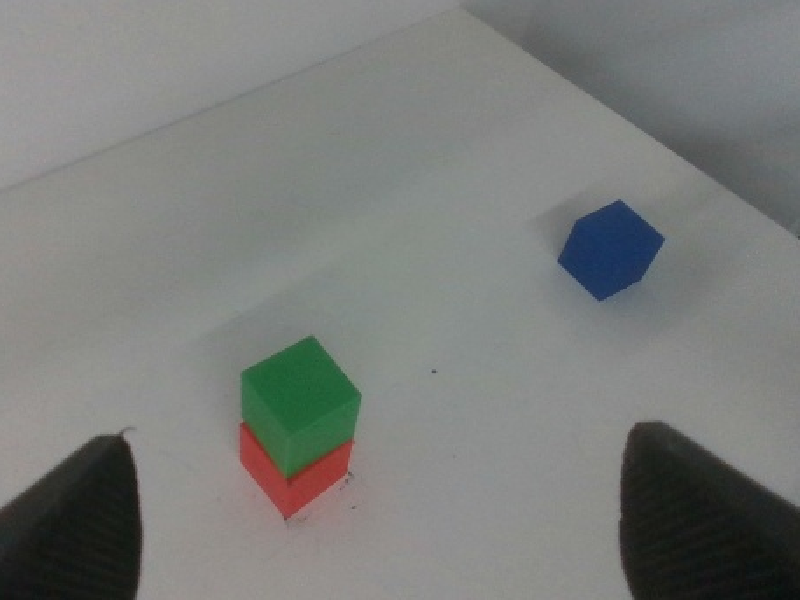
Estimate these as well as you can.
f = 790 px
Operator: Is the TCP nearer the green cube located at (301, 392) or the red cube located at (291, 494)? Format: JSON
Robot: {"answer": "green cube"}
